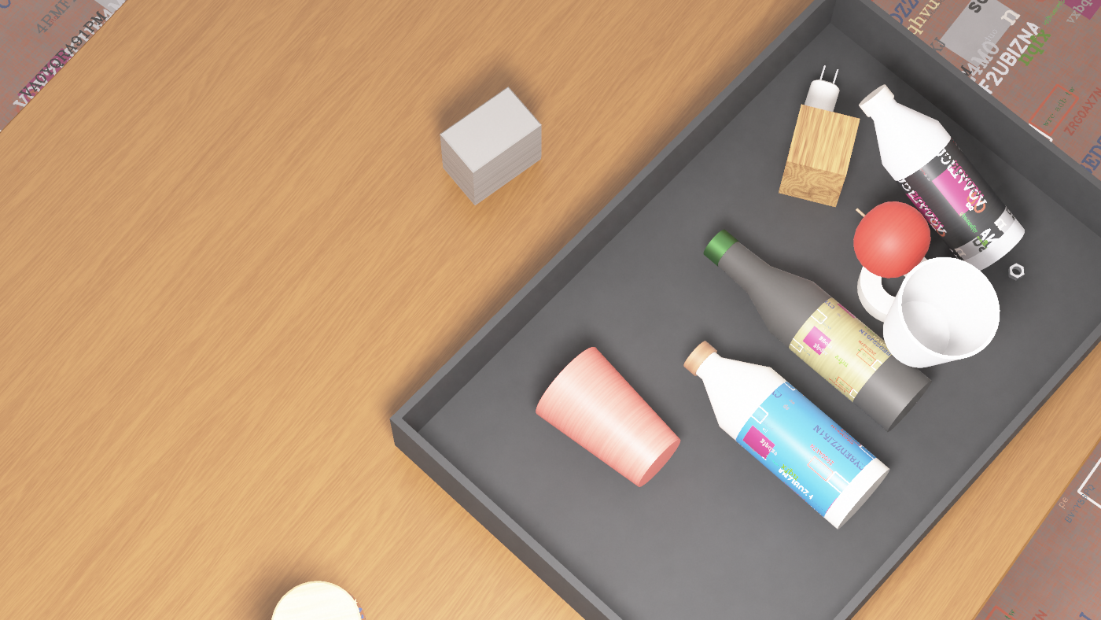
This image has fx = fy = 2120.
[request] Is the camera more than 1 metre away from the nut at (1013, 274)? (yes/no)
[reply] Yes.
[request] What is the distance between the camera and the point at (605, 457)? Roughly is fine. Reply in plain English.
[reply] Roughly 1.8 metres from the viewpoint.
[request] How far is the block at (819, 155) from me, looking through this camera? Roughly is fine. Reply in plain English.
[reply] Roughly 1.9 metres from the viewpoint.
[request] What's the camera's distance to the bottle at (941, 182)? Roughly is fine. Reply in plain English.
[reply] Around 1.9 metres.
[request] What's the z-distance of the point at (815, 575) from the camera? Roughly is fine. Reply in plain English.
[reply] The point at (815, 575) sits about 1.9 metres away.
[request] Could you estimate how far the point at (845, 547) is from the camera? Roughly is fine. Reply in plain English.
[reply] 1.9 metres from the camera.
